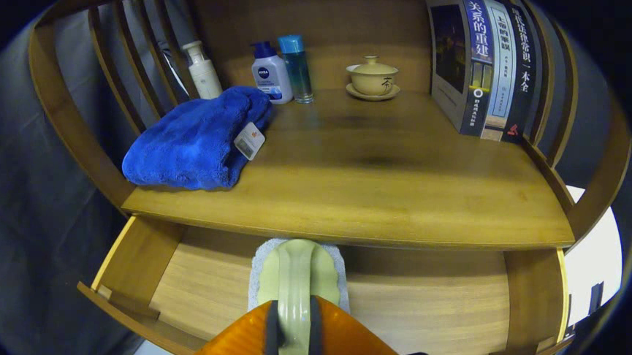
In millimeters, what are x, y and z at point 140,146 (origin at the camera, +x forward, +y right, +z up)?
(234, -211, 52)

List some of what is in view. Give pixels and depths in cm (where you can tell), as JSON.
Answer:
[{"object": "slim blue bottle", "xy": [296, 69], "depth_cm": 34.9}, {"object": "white tag", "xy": [249, 142], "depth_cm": 27.6}, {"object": "white pump bottle", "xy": [202, 69], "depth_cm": 35.9}, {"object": "wooden countertop", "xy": [374, 185], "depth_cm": 21.8}, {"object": "white pad underneath", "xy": [256, 267]}, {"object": "open wooden drawer", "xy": [433, 309], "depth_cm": 21.0}]

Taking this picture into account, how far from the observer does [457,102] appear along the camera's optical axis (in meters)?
0.273

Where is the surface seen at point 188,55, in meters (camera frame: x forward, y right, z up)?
(0.338, -0.221, 0.268)

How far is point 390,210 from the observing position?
192mm

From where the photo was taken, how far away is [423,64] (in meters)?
0.368

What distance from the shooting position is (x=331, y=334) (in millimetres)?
83

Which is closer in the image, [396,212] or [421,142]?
[396,212]

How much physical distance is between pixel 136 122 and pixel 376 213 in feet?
1.145

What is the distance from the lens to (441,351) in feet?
0.540

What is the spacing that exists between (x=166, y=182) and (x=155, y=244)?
0.131m

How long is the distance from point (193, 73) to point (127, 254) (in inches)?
14.30

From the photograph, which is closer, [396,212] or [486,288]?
[396,212]

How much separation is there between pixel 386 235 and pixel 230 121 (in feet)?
0.666

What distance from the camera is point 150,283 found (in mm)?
256

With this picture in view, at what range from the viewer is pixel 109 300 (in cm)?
16.7

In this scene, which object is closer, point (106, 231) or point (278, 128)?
point (278, 128)

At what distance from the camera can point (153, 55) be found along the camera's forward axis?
0.277 meters
